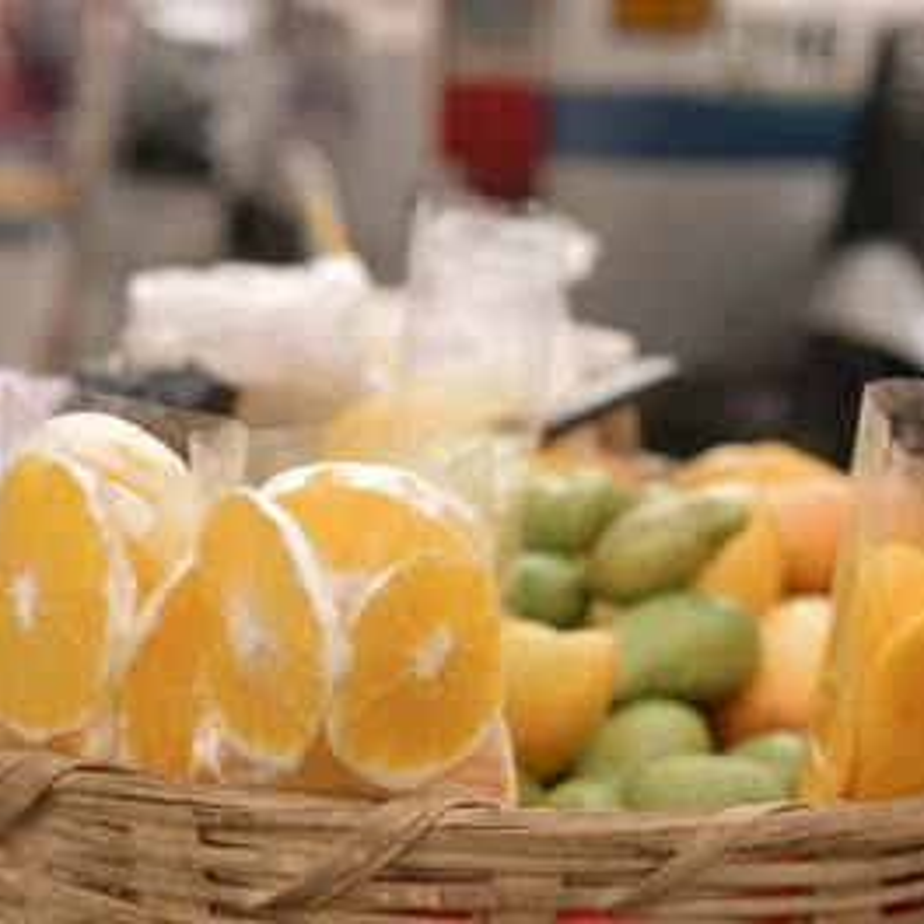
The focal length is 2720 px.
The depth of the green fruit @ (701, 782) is 0.870 meters.
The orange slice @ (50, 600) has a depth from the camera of 0.837 meters.
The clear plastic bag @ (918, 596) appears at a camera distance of 0.858 meters.
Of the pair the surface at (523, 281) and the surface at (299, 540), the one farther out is the surface at (523, 281).
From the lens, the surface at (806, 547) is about 1.052 meters away.
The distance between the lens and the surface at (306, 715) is 0.807 meters.
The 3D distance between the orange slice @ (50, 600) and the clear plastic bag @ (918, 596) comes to 0.271 meters.
